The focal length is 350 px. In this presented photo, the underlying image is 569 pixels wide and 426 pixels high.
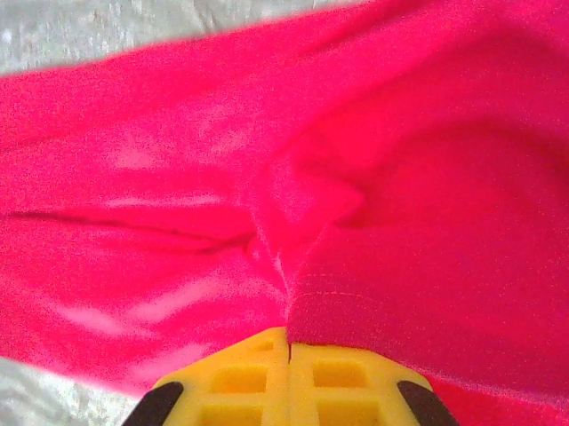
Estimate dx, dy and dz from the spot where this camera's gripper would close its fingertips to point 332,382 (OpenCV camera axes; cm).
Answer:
(0.9, 0.0, -2.1)

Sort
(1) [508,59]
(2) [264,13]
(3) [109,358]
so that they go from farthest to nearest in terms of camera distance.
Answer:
(3) [109,358]
(2) [264,13]
(1) [508,59]

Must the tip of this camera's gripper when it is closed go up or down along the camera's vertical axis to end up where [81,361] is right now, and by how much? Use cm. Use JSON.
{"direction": "down", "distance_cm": 6.6}

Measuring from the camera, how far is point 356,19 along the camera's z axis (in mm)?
160

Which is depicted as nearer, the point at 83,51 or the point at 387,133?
the point at 387,133

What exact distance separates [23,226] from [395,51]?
26.5 centimetres

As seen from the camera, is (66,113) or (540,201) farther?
(66,113)

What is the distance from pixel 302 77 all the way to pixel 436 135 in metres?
0.07

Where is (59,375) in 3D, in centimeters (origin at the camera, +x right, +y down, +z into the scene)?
(-16.2, 11.6, 24.5)

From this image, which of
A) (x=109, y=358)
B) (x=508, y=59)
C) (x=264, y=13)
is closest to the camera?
(x=508, y=59)

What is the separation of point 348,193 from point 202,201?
8.0 cm

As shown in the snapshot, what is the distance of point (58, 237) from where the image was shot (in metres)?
0.23

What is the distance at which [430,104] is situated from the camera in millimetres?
150

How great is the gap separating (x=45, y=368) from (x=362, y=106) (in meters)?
0.28

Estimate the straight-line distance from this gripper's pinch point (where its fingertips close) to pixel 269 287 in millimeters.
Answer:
83

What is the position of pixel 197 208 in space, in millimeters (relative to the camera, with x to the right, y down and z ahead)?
(-49, -3, 193)

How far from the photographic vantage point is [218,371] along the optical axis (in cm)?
7.0

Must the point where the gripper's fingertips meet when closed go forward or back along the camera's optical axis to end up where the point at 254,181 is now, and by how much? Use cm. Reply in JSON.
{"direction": "forward", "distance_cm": 8.4}

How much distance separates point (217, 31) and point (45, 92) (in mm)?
134

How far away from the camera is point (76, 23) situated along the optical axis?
231 millimetres

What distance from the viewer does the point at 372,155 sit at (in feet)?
0.53

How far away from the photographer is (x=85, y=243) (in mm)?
225

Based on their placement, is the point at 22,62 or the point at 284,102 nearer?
the point at 284,102

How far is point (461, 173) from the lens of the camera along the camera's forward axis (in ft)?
0.49

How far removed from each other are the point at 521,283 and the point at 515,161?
0.165ft

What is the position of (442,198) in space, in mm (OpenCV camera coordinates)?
(68, -7, 151)

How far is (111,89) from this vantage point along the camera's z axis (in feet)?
0.69
